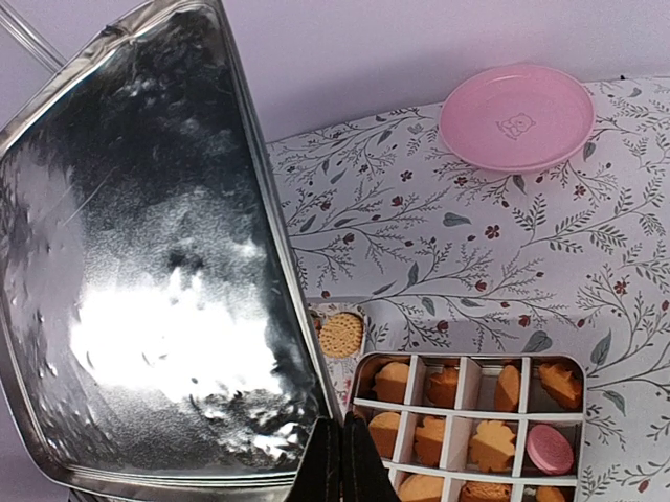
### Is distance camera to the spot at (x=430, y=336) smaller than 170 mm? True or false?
False

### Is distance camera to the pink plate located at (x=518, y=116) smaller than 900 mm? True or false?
True

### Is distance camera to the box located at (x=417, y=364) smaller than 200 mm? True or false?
False

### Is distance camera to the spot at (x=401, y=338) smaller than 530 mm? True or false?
True

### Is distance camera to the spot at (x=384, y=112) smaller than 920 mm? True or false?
True

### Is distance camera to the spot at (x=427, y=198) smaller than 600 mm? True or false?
True

